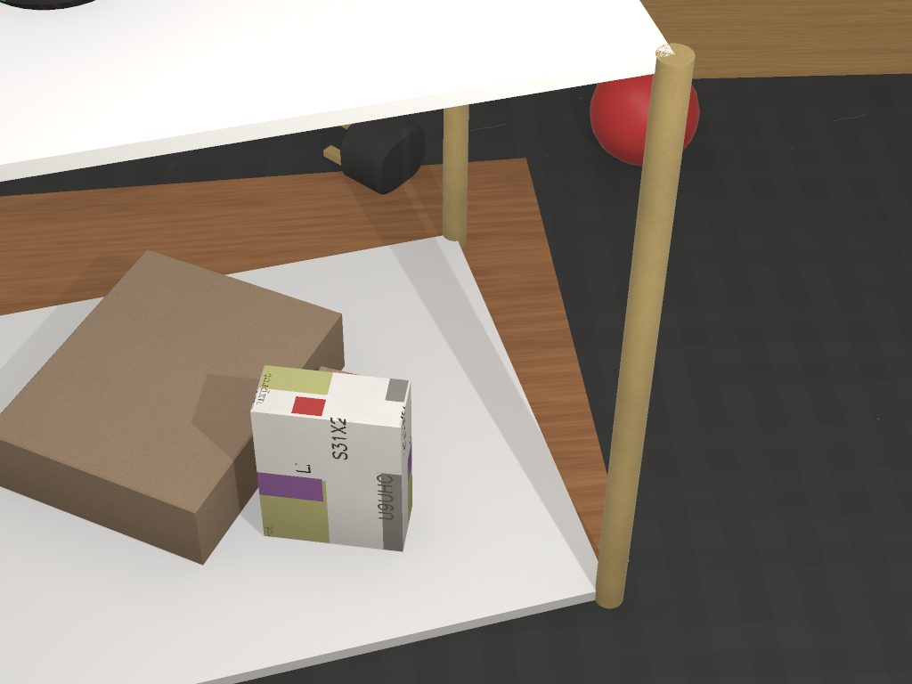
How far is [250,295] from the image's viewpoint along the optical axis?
2.639 ft

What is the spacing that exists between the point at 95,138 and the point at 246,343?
0.29 metres

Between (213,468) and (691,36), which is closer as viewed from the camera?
(213,468)

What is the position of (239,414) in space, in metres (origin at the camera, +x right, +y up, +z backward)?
(-0.097, -0.032, -0.749)

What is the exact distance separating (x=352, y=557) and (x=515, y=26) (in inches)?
11.20

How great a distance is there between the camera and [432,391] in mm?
811

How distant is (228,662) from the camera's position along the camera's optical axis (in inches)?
27.53

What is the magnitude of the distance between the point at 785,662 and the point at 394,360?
24.1cm

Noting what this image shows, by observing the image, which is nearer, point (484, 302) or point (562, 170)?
point (484, 302)

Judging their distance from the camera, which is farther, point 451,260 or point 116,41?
point 451,260

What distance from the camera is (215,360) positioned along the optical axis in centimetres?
77.3

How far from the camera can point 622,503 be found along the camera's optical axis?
67.9 cm

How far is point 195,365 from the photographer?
2.528 feet

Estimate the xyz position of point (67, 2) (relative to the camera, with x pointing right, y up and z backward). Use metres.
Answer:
(-0.125, 0.109, -0.540)

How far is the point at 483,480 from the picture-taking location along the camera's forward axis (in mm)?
772

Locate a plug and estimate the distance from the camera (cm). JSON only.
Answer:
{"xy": [380, 152], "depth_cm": 90.1}

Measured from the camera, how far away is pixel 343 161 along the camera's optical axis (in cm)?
91.9

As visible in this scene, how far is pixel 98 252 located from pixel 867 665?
44.5 cm
